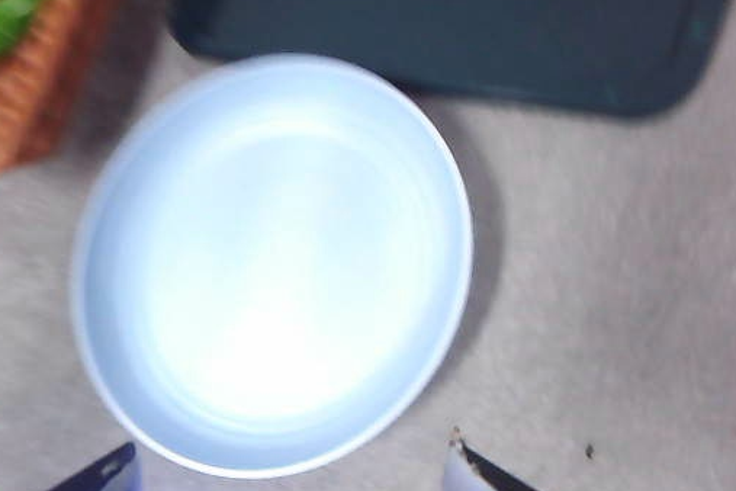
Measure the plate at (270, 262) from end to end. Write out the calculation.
True size ≈ 19.7 cm
Edges: (185, 466), (358, 70)
Size in pixels = √((358 - 185)² + (466 - 70)²) = 432 px
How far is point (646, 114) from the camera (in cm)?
27.4
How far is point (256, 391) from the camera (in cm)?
32.1
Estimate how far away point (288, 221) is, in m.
0.33
